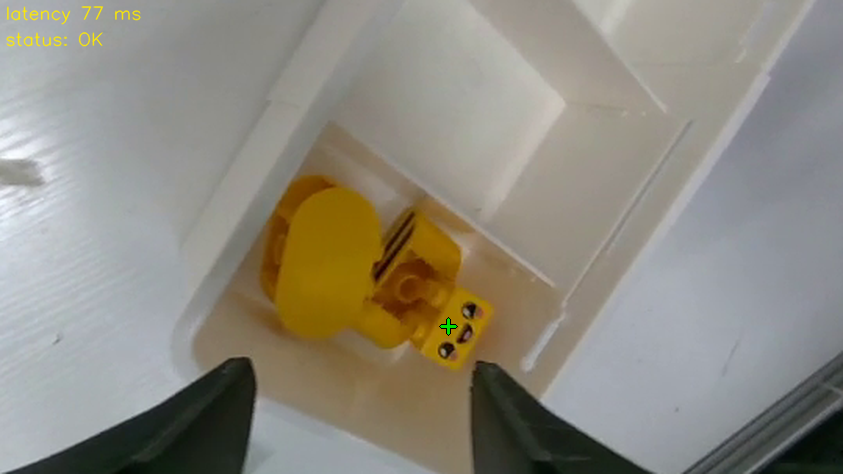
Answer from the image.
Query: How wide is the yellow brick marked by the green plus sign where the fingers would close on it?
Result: 0.8 inches
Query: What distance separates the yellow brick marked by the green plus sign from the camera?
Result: 10.5 inches
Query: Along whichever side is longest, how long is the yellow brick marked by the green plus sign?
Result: 1.3 inches
